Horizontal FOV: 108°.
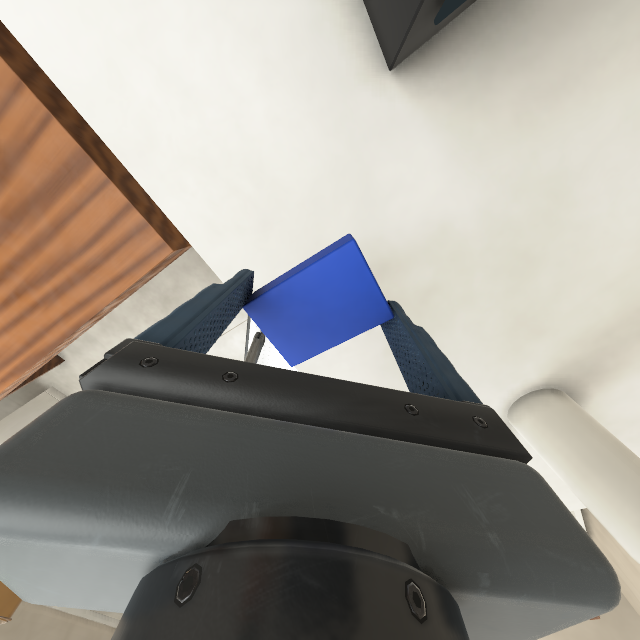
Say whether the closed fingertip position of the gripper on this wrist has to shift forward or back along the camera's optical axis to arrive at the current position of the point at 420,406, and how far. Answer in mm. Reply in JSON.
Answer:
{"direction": "back", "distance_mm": 130}

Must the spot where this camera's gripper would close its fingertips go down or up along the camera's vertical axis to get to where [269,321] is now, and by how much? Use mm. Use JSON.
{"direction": "down", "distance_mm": 21}

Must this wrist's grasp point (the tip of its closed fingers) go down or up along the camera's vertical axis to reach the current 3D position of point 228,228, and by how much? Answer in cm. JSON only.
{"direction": "up", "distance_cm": 11.7}

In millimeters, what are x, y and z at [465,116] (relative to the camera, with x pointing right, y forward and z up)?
(176, 279, 247)

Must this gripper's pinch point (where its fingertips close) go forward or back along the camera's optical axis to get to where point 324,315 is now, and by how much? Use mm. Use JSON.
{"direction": "back", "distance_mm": 25}

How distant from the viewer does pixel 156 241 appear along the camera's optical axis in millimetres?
485

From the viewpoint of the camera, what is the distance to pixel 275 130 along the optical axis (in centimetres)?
29.1

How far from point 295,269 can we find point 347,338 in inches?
2.77

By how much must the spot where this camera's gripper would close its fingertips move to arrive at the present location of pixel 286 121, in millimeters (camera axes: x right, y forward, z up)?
(-41, 80, 227)

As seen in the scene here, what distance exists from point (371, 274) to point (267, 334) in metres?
0.096

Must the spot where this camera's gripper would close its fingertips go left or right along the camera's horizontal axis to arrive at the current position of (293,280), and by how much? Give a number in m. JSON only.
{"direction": "left", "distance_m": 0.019}

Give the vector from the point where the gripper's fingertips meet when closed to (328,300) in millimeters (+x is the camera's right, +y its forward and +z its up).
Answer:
(7, -31, -5)

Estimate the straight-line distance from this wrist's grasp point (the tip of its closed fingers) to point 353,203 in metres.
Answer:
0.193

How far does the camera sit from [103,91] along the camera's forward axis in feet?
0.917

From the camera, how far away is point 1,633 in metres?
3.552

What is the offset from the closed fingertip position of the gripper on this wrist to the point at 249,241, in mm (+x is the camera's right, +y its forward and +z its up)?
(-108, 146, 100)

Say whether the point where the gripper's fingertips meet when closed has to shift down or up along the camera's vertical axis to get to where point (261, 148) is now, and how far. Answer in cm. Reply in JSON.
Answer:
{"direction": "up", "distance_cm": 20.3}

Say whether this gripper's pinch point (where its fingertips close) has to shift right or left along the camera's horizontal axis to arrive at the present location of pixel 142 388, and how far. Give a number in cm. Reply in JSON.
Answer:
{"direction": "left", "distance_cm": 4.6}

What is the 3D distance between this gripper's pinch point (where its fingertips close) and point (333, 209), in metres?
0.186

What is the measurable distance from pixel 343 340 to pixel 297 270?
0.223 ft
